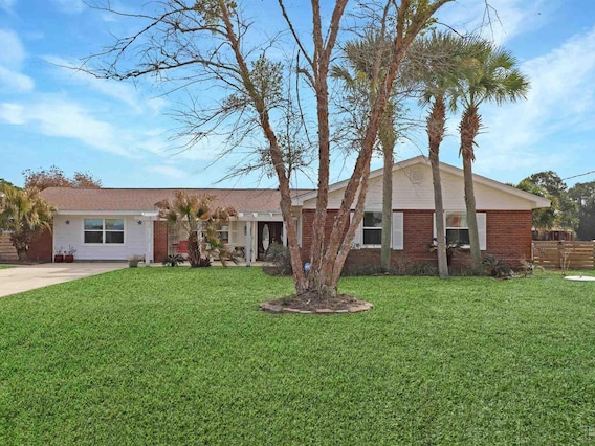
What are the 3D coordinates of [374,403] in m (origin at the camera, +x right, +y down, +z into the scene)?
(0.68, 1.60, 4.76)

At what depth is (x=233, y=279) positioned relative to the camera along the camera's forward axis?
585 inches

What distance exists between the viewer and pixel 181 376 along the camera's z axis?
17.8 feet

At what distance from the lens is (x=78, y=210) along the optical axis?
23206 mm

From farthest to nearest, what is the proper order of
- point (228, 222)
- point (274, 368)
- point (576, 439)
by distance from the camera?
point (228, 222)
point (274, 368)
point (576, 439)

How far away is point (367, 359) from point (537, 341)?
91.1 inches

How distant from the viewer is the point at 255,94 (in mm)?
9533

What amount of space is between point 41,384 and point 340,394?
2945 mm

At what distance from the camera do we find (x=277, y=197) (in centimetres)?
2600

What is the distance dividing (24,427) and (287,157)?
645 centimetres

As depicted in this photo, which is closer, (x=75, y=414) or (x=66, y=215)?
(x=75, y=414)

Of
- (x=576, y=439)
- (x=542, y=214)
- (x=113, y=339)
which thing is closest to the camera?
(x=576, y=439)

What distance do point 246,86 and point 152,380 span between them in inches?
227

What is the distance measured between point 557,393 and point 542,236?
28096 millimetres

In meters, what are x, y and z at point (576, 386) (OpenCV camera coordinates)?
(2.59, 1.52, 5.01)

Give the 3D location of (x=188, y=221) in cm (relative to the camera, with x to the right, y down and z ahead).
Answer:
(-393, -6, 1937)

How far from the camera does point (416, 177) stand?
721 inches

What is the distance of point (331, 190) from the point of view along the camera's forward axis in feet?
58.3

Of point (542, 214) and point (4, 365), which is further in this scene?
point (542, 214)

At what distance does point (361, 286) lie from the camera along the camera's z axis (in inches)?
508

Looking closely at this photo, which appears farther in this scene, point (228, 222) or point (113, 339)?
point (228, 222)

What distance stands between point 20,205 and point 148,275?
366 inches

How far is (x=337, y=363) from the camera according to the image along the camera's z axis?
5741mm
